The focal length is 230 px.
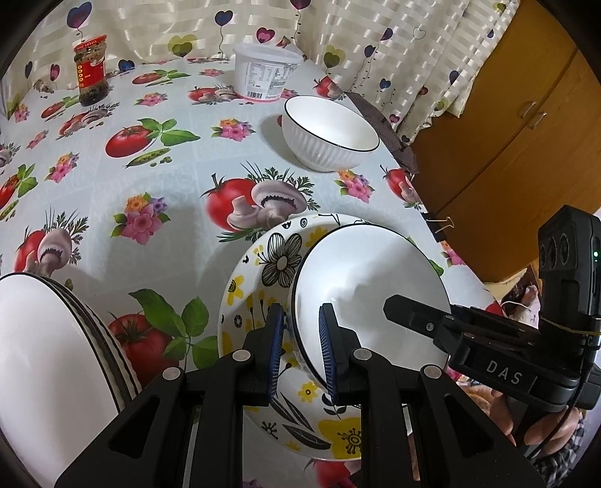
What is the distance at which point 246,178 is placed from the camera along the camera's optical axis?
9.15 inches

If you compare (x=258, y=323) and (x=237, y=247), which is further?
(x=237, y=247)

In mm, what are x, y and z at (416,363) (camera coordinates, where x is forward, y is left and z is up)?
(133, -82, -78)

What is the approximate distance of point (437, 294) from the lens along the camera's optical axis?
152 mm

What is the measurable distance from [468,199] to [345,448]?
970 millimetres

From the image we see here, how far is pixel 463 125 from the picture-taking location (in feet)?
2.08

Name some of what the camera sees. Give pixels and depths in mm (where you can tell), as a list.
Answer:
- red-lidded jar (90, 71)
- wooden cabinet (507, 131)
- striped bowl (325, 149): 210 mm
- white plastic tub (263, 71): 270 mm
- floral deep plate (278, 255): 160 mm
- binder clip (439, 225)

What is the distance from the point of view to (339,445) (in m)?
0.10

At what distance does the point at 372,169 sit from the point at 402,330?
0.799ft

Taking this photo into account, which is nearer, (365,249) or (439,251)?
(365,249)

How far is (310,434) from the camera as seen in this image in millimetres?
106

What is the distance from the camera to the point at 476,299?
0.24 meters

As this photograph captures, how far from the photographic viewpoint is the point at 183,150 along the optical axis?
0.741 feet

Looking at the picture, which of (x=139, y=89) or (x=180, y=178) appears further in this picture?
(x=139, y=89)

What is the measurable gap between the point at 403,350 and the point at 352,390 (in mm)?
105

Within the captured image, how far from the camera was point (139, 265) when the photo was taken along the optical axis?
156 mm

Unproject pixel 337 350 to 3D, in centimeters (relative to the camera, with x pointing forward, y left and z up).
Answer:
(8.2, -1.5, -3.8)

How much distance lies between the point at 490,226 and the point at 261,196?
0.91 m
